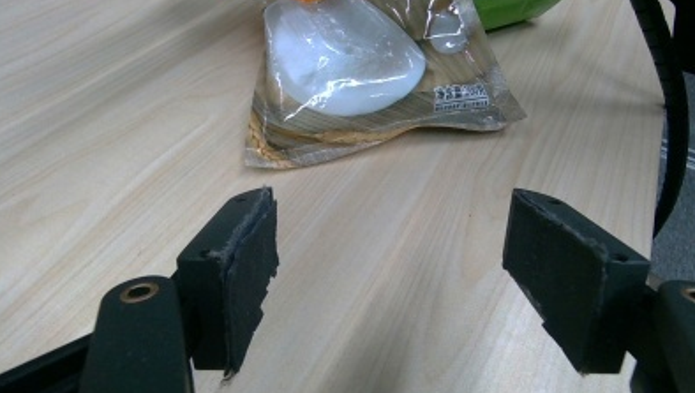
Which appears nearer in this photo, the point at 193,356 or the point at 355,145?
the point at 193,356

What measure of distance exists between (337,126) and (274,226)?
10.2 cm

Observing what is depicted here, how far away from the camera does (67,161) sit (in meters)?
0.193

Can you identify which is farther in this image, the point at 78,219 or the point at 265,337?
the point at 78,219

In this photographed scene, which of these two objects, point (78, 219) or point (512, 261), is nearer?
point (512, 261)

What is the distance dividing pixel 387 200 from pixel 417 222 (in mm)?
18

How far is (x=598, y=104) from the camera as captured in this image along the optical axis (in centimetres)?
23.4

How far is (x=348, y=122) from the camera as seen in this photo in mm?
194

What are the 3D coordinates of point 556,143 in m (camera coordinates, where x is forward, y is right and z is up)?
(0.212, 0.119, 0.030)

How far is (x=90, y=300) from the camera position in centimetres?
15.2

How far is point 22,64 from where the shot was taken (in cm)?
23.7

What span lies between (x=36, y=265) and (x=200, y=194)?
69mm

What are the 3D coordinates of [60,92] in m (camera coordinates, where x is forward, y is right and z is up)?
(0.223, -0.167, 0.061)

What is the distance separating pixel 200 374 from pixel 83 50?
0.758 ft

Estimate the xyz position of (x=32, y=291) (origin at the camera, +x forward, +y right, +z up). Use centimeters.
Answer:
(15.3, -12.4, -3.8)

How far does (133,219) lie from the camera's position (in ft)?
0.572

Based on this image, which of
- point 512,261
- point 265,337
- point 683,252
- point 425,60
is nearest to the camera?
point 512,261

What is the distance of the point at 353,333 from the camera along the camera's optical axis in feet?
0.481

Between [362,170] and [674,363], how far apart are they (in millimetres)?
151

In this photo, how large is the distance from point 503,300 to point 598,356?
8.6cm

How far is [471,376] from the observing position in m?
0.138

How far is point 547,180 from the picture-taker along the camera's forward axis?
0.641 feet

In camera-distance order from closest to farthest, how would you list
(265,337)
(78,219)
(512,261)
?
1. (512,261)
2. (265,337)
3. (78,219)
